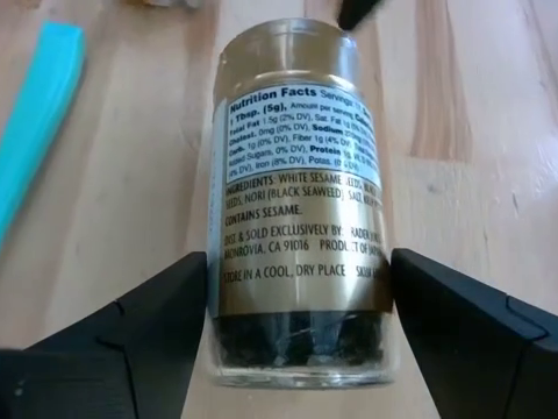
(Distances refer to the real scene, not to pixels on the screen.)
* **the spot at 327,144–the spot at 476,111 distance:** 0.101 m.
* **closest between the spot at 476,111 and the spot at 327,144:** The spot at 327,144.
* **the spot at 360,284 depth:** 0.089 m.
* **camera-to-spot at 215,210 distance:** 0.101 m.
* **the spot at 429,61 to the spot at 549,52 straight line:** 0.062 m.
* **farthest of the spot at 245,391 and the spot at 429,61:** The spot at 429,61.
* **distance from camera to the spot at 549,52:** 0.180 m.
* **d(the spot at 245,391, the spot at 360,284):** 0.056 m.
